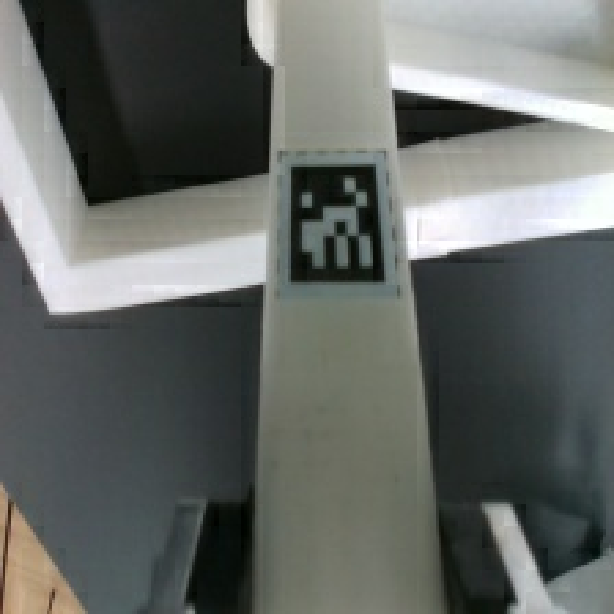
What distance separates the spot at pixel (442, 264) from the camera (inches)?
~11 in.
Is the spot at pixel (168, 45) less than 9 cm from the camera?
No.
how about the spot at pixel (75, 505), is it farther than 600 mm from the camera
No.
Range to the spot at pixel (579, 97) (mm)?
~196 mm.
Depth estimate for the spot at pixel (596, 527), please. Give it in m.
~0.40 m.
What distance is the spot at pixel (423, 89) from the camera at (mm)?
~195 mm.
